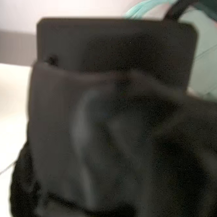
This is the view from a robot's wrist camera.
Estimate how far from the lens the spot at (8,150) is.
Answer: about 24.6 centimeters
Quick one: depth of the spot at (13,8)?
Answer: about 27.2 centimeters
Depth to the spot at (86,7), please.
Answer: about 26.9 centimeters
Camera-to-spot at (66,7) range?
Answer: about 27.0 centimeters
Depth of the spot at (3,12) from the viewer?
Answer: about 27.1 centimeters
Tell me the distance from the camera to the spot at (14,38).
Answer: about 26.6 centimeters
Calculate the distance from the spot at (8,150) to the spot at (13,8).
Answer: about 15.9 centimeters
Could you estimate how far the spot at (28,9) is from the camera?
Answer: about 27.1 centimeters
